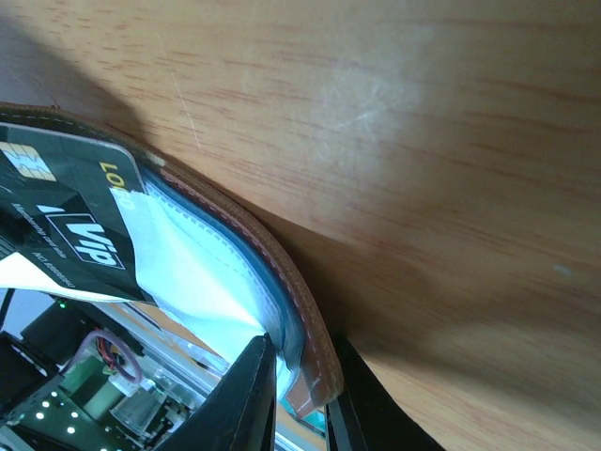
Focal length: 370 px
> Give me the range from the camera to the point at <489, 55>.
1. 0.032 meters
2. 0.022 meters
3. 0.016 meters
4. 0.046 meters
1. 0.032 meters
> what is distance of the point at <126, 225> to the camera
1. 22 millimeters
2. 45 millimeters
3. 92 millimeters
3. 92 millimeters
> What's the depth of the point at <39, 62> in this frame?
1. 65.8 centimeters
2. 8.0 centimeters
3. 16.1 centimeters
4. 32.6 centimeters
2. 8.0 centimeters
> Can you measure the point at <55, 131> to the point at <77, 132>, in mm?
5 millimeters.
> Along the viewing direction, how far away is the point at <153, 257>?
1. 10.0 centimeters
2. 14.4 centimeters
1. 10.0 centimeters
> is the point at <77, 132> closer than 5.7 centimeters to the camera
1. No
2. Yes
1. No
